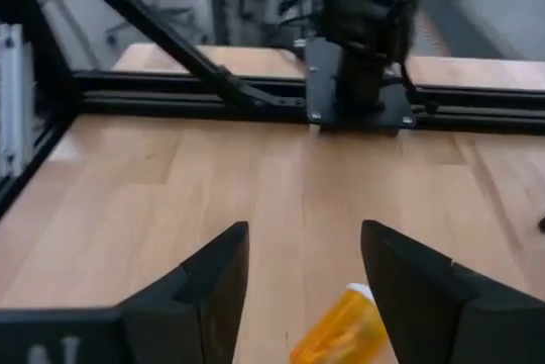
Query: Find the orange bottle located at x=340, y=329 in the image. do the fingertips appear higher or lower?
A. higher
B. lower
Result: A.
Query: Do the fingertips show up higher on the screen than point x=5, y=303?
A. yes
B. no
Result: A.
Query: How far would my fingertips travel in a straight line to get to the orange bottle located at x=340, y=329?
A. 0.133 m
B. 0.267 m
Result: A.
